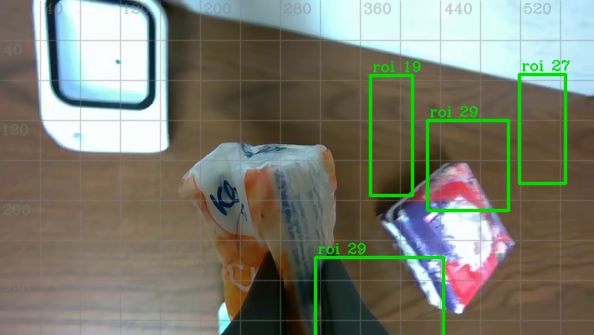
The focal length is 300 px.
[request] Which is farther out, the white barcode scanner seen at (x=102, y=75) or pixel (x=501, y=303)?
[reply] Pixel (x=501, y=303)
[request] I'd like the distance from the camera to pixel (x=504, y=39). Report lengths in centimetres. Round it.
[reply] Around 39cm
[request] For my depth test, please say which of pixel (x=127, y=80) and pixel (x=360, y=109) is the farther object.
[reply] Pixel (x=360, y=109)
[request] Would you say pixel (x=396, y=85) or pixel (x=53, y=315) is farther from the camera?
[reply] Pixel (x=396, y=85)
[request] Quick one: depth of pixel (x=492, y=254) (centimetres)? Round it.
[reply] Around 35cm
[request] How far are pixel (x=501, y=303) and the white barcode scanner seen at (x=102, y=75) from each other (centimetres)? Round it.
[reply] Around 56cm
